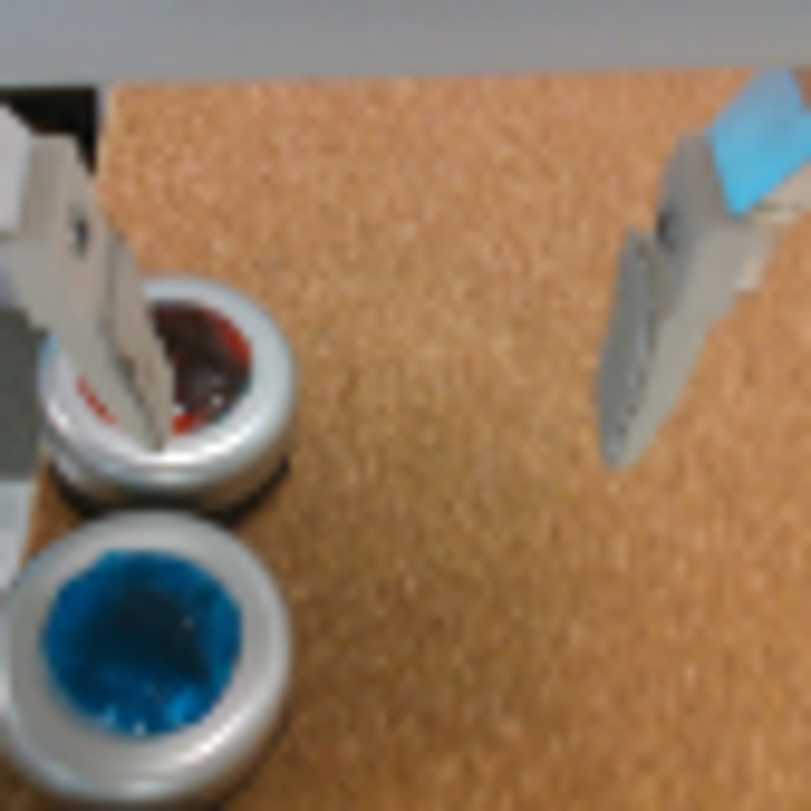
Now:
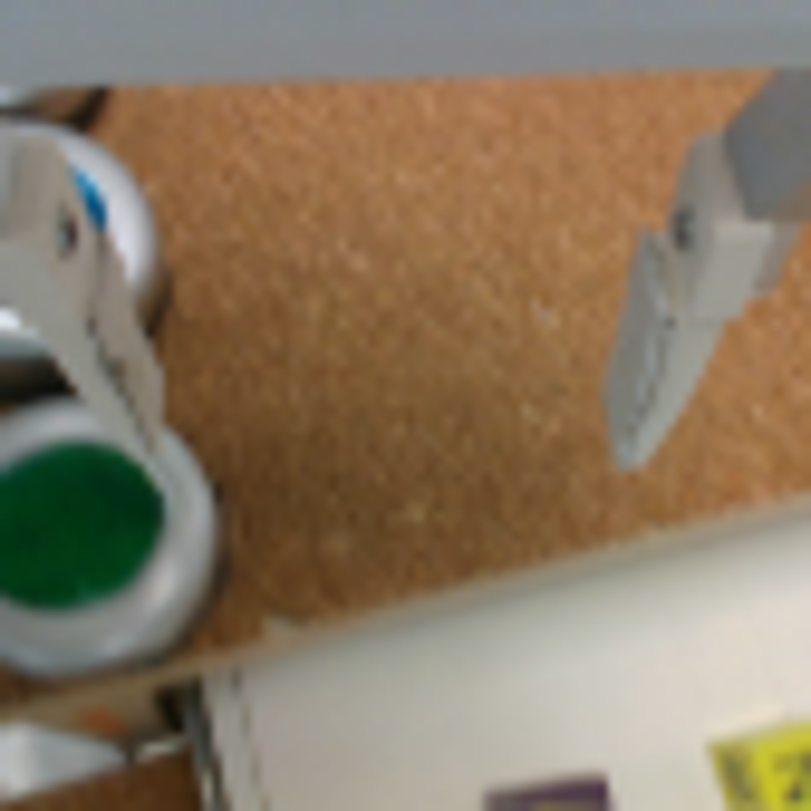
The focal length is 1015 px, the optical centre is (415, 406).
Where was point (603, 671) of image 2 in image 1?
out of view
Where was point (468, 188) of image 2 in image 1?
[652, 673]
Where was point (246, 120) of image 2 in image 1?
[421, 540]
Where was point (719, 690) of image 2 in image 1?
out of view
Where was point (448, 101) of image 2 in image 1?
[647, 563]
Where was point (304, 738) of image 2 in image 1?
out of view
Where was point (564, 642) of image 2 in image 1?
out of view
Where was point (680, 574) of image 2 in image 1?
out of view
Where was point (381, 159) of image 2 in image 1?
[558, 615]
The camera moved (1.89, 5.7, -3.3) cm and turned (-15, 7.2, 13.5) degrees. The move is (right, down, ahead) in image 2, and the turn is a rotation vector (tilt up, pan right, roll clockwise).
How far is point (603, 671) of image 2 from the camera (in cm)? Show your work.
Same point in image 1: out of view, so can't triangulate
Depth ≈ 39.7 cm
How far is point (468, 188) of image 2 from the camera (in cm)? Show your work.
Same point in image 1: (652, 673)
Lens distortion: small
Corrected for the turn = (652, 673) rotated by (15, -7.2, -13.5) degrees = (539, 356)
Parallax in y = 356 - 188 = 168 px
Pixels from centre = 356 - 406 = -50 px
Depth = (focal length · move down - pixels from centre · move ahead) / parallax = (1015 · 5.7 - (-50) · (-3.3)) / 168 = (5785.5 - 165) / 168 = 5620.5 / 168 = 33.5 cm
